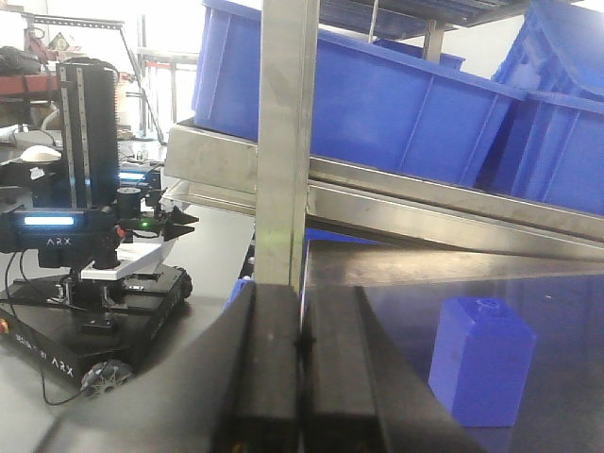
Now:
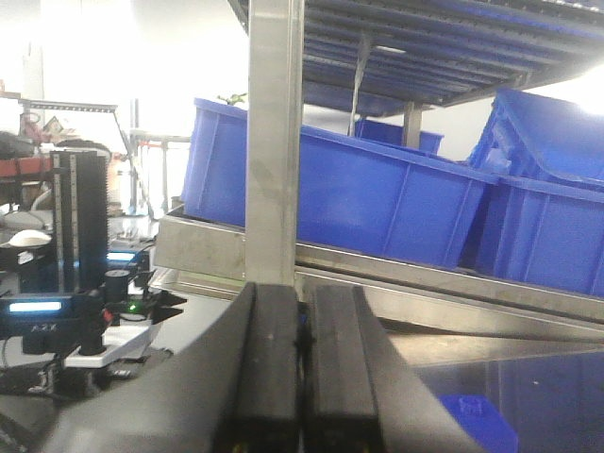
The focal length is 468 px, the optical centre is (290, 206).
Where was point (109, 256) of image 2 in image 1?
[120, 175]
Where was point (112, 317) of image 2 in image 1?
[125, 234]
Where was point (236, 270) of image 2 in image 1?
[248, 183]
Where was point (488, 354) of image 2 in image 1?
[500, 270]
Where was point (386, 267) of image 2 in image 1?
[401, 184]
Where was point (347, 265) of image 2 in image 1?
[361, 181]
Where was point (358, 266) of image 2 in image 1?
[372, 182]
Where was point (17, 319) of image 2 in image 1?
[32, 232]
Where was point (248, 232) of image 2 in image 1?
[261, 144]
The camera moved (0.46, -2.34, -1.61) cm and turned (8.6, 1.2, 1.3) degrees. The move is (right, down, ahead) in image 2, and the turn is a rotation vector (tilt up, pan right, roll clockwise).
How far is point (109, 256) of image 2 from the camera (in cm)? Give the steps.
Match in image 1: (120, 175)
Lens distortion: small
Without the rotation = (120, 175) rotated by (-8.6, -1.2, -1.3) degrees = (109, 249)
Shift in y = 249 − 256 = -7 px, too small to triangulate
Depth ≈ 140.2 cm
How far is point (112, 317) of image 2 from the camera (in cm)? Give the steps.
Match in image 1: (125, 234)
Lens distortion: small
Without the rotation = (125, 234) rotated by (-8.6, -1.2, -1.3) degrees = (112, 310)
Shift in y = 310 − 317 = -7 px, too small to triangulate
Depth ≈ 124.8 cm
